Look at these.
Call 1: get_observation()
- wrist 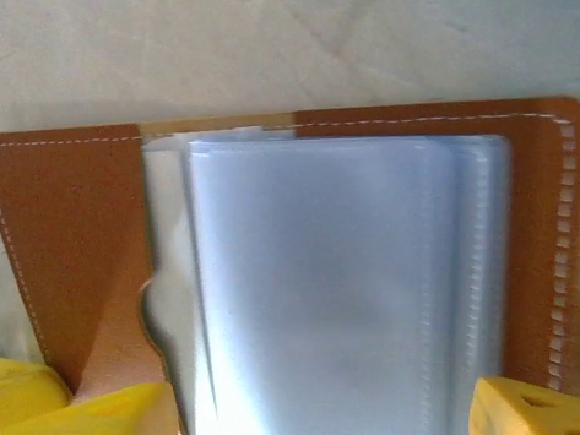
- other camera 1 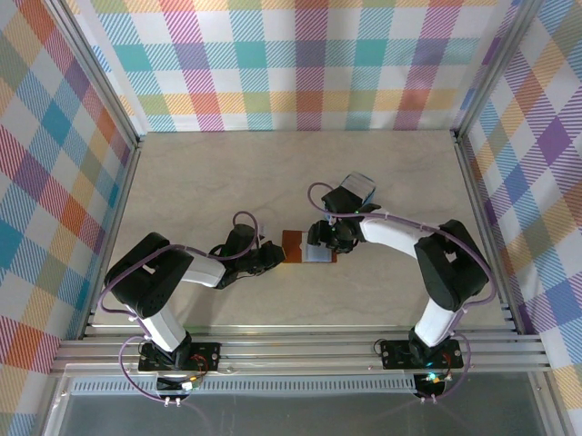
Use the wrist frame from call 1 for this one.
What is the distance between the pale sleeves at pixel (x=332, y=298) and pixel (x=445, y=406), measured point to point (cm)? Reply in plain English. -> Estimated: 3.2 centimeters.
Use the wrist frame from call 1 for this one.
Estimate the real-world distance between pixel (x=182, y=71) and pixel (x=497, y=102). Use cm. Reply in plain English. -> Estimated: 7.6 centimeters.
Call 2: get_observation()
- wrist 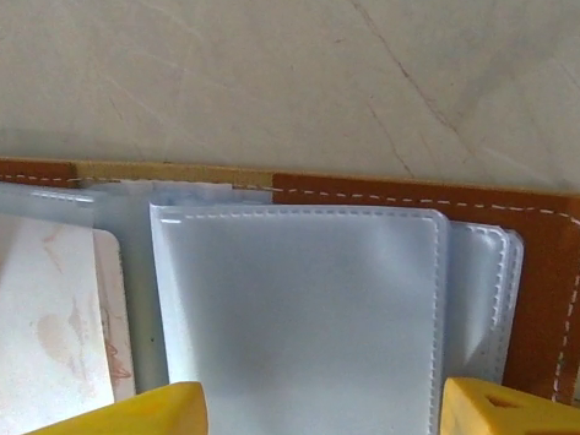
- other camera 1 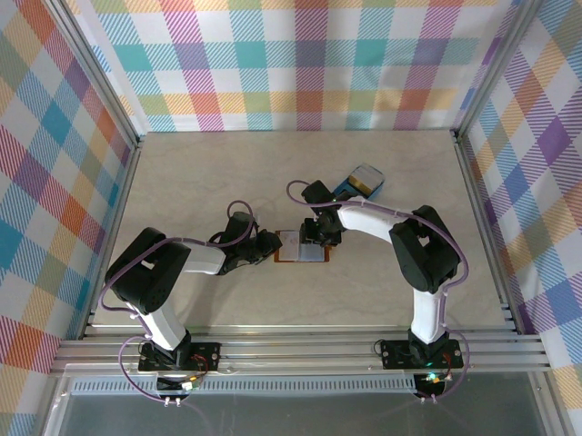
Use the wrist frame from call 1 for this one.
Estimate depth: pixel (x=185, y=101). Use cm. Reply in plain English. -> It's 12.5 centimeters away.
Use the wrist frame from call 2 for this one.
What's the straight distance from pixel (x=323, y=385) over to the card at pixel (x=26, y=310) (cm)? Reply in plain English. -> About 7.0 centimeters.
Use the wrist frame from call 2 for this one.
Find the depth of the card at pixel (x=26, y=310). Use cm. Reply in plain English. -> Approximately 11.2 centimeters.
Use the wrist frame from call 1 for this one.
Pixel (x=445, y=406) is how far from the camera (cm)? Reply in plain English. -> Estimated at 9.5 centimeters.
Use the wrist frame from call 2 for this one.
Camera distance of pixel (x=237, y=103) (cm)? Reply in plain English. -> 9.4 centimeters.
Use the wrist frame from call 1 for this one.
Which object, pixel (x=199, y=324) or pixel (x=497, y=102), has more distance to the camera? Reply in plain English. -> Pixel (x=199, y=324) is deeper.
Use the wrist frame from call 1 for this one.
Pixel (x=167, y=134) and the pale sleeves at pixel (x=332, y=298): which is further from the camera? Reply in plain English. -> Probably pixel (x=167, y=134).
